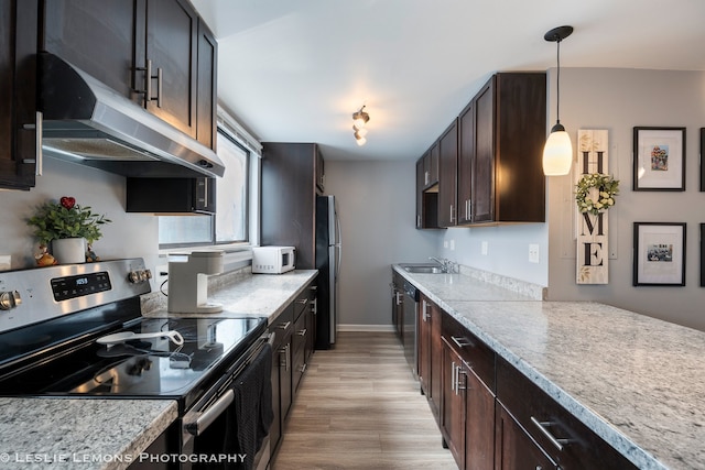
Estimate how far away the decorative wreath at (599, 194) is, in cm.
193.8
